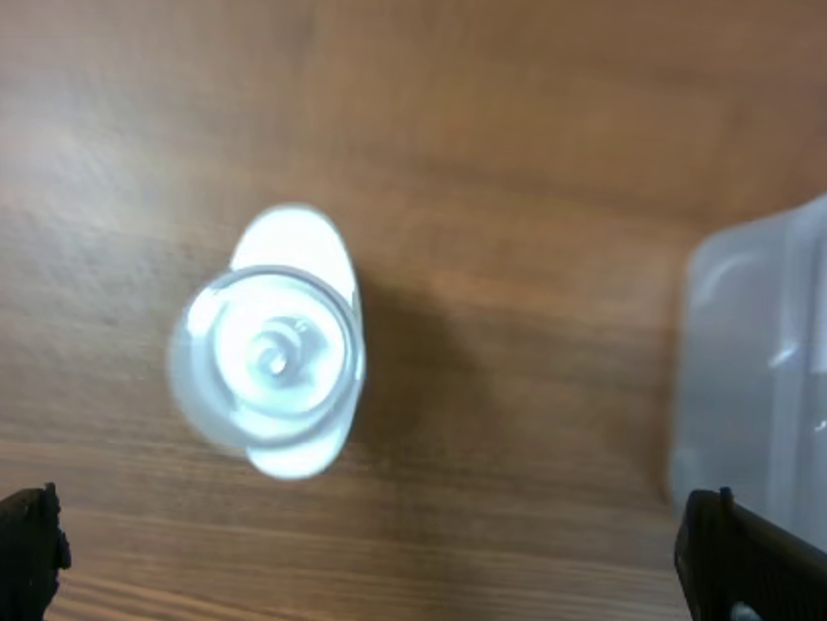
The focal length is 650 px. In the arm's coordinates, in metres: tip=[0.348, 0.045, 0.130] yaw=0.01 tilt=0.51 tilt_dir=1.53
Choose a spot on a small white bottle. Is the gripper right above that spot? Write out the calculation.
Small white bottle: pixel (268, 358)
Where the gripper would land: (358, 407)
Gap right in the picture ≈ -0.016 m
Gap up in the picture ≈ 0.024 m
Picture right, in the arm's axes = (cos(yaw), sin(yaw)) = (cos(0.01), sin(0.01)) = (1.000, 0.010)
Picture up, in the arm's axes = (-sin(yaw), cos(yaw)) = (-0.010, 1.000)
Move = gap right × picture right + gap up × picture up = -0.016 × (1.000, 0.010) + 0.024 × (-0.010, 1.000) = (-0.016, 0.024) m
Target = tip + move = (0.348, 0.045) + (-0.016, 0.024) = (0.332, 0.069) m
Distance to move = √((-0.016)² + 0.024²) = 0.029 m
Lined up (within 0.02 m)? 0.029 ≥ 0.02, so no
